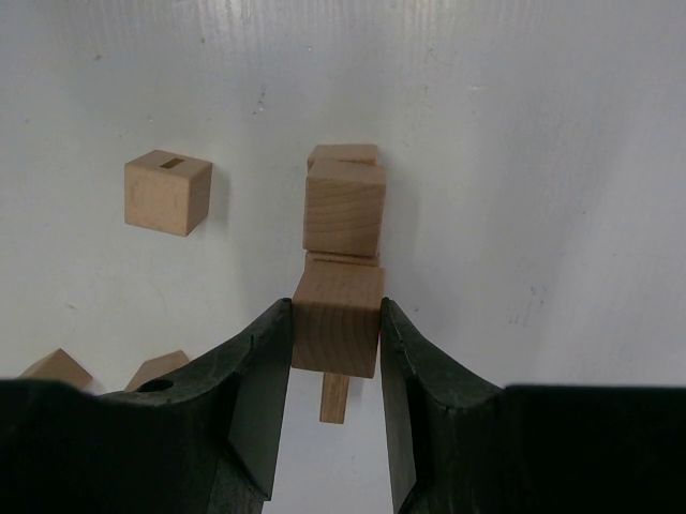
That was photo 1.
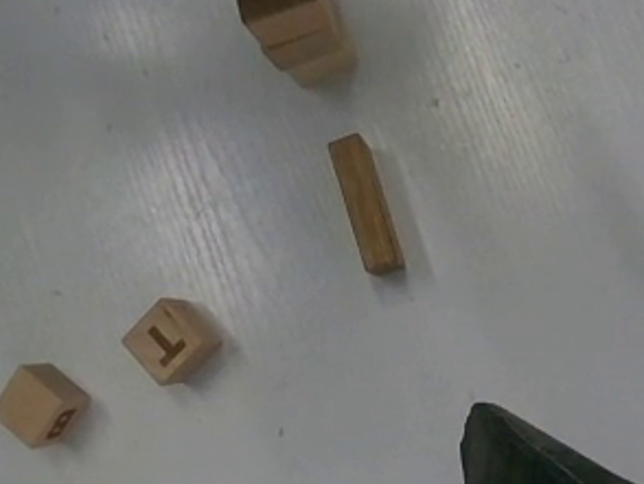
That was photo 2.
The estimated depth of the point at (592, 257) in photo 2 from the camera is 0.38 m.
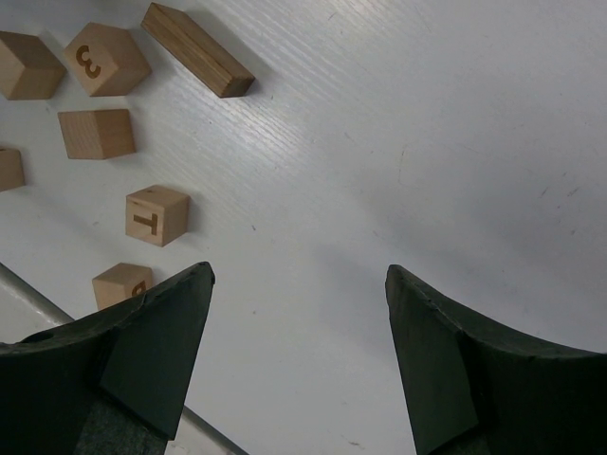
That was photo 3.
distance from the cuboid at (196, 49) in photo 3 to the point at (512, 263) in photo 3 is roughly 0.21 m
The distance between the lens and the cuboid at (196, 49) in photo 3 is 0.20 m.
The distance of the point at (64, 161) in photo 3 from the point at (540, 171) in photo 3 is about 0.32 m.
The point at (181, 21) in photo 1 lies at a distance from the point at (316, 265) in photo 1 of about 0.13 m.
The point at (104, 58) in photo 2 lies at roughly 0.44 m from the camera.
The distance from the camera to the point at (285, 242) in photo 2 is 0.41 m.
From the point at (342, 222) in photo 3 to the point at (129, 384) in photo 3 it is 0.17 m.
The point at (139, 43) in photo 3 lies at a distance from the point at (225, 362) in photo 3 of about 0.24 m.
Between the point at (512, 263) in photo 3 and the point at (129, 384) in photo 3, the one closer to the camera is the point at (129, 384) in photo 3.
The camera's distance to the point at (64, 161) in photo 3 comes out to 0.28 m.
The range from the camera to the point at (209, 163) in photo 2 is 0.43 m.
